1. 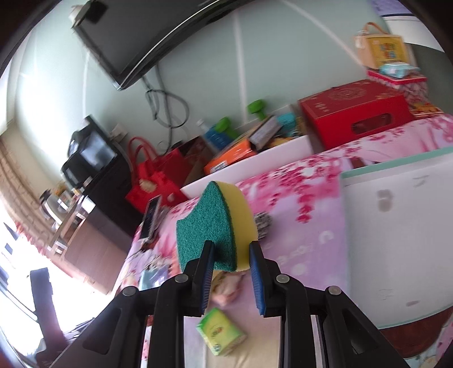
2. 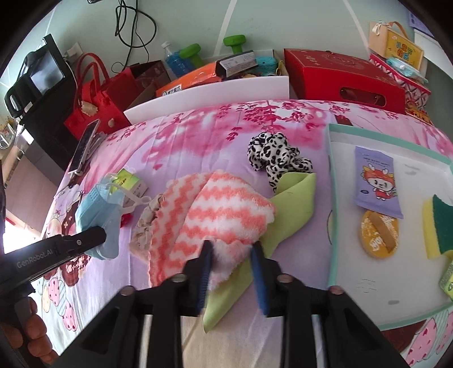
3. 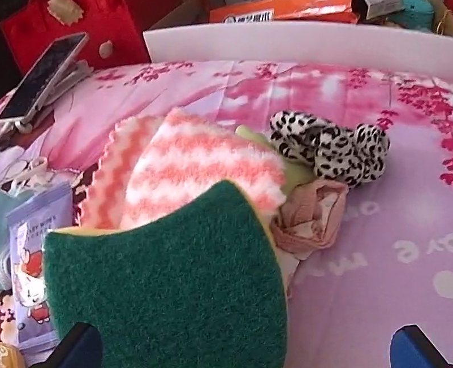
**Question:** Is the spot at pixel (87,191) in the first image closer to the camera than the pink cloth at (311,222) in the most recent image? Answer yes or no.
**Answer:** No.

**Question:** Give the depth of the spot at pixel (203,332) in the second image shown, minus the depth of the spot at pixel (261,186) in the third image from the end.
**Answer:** -26.3 centimeters.

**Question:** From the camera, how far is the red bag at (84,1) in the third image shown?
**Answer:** 45.1 centimeters.

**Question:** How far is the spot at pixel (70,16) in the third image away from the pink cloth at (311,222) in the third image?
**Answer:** 49.4 centimeters.

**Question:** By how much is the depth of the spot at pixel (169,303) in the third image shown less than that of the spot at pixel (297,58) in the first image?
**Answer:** 32.1 centimeters.

